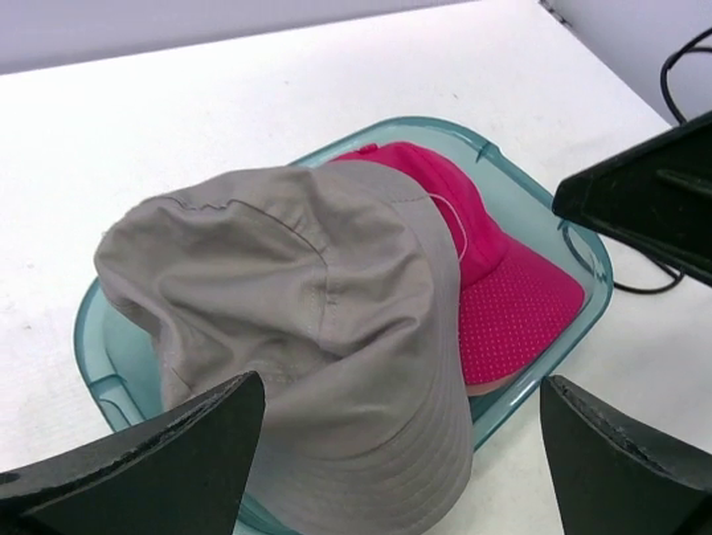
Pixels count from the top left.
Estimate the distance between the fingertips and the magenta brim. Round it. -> 24 cm
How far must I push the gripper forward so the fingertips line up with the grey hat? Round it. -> 7 cm
